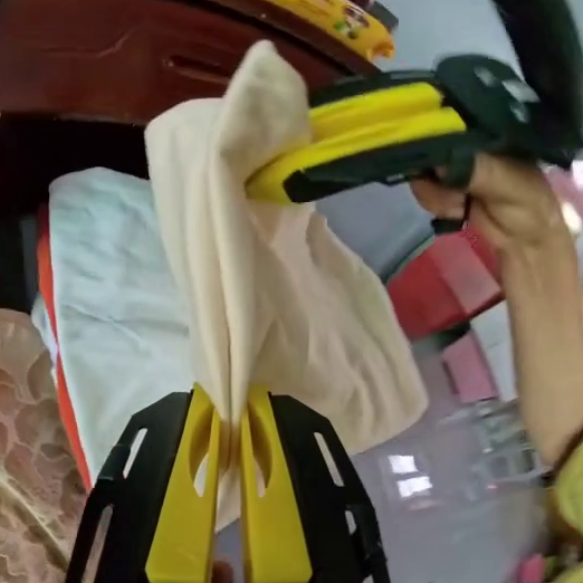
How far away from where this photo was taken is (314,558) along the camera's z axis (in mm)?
52

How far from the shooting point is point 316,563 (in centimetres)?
5.1

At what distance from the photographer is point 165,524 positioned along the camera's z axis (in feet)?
0.175

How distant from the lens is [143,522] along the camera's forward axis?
5.2 centimetres

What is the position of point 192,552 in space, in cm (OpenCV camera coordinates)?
(-1.9, 5.4, 4.8)

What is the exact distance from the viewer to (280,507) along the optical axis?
0.211 ft

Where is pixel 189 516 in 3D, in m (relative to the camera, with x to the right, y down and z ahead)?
(-0.023, 0.051, 0.057)

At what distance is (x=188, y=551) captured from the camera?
4.8 cm

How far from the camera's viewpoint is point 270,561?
50 millimetres

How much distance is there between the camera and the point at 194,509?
0.059 m

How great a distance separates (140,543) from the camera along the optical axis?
0.154 ft
